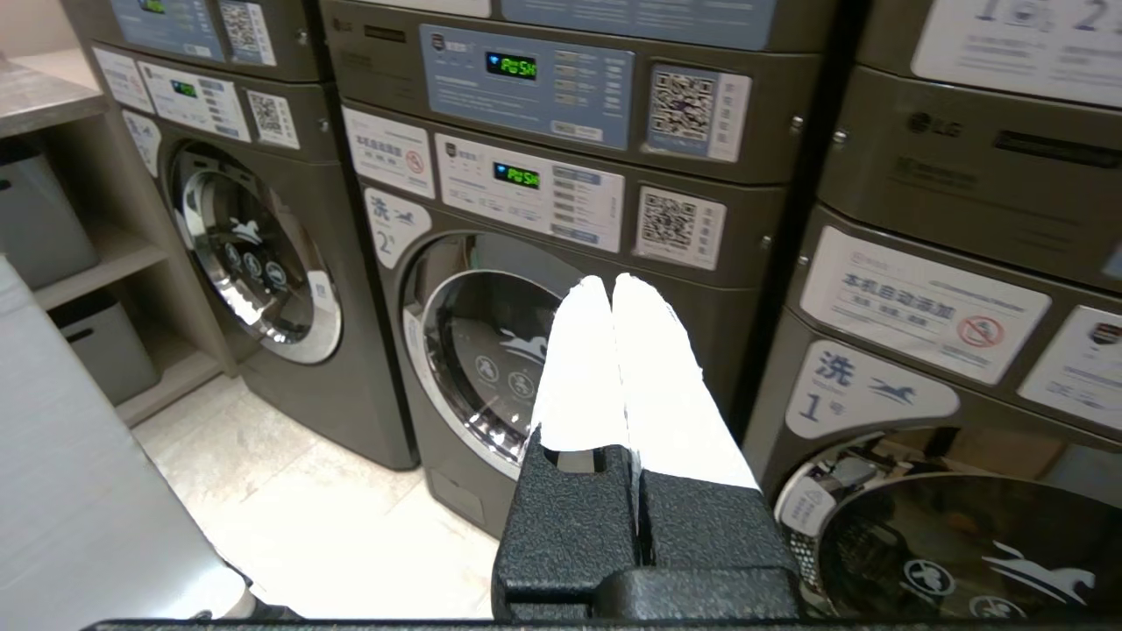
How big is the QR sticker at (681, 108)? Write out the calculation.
Actual size ≈ 6.1 cm
Endpoints: (678, 136), (686, 75)
Size in pixels = sqrt((686 - 678)^2 + (136 - 75)^2) = 62 px
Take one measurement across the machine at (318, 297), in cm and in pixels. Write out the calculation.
Actual size ≈ 98.6 cm
Endpoints: (211, 71), (399, 468)
Size in pixels = sqrt((399 - 211)^2 + (468 - 71)^2) = 439 px
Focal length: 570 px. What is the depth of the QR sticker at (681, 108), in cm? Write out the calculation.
Distance from the camera = focal length * actual size / size in pixels = 570 * 6.1 / 62 = 56.1 cm
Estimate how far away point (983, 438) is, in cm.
58.1
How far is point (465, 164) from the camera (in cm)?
77.0
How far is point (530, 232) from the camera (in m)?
0.778
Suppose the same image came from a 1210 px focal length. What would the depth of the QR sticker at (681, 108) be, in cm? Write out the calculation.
Distance from the camera = focal length * actual size / size in pixels = 1210 * 6.1 / 62 = 119.0 cm
